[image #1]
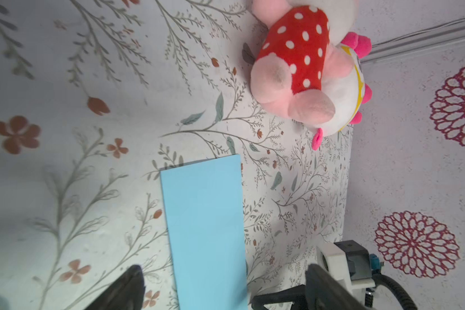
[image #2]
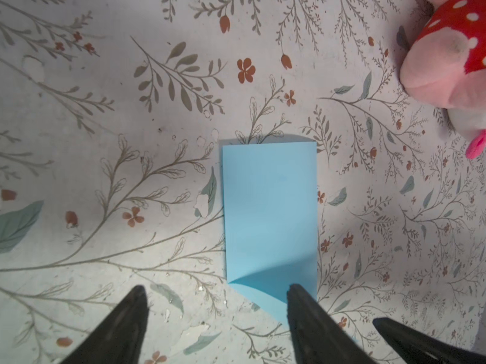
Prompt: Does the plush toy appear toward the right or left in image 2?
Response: right

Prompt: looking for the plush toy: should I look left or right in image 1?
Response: right

